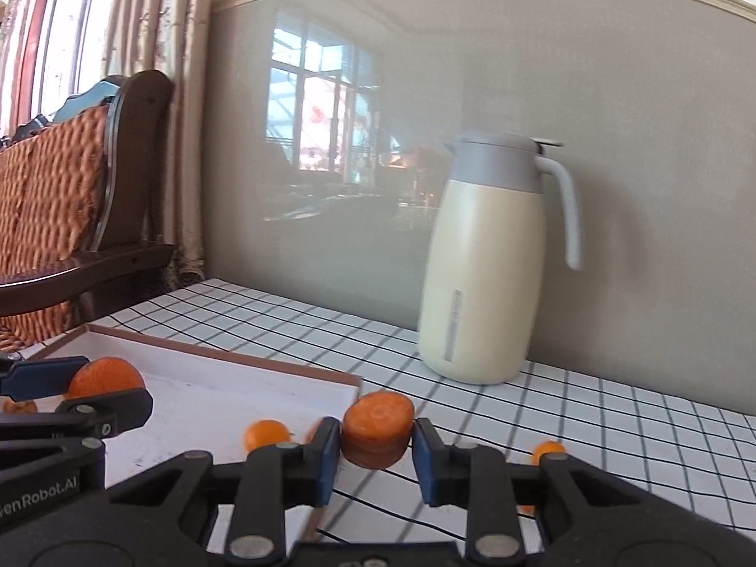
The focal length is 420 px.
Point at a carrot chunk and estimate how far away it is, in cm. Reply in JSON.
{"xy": [378, 429], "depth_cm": 13.6}
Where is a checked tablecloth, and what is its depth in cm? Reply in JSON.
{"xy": [638, 431], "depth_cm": 38.2}
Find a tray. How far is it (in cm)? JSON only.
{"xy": [207, 383], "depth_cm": 39.8}
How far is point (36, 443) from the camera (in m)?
0.09
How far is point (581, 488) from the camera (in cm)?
7.7
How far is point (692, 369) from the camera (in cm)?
45.5
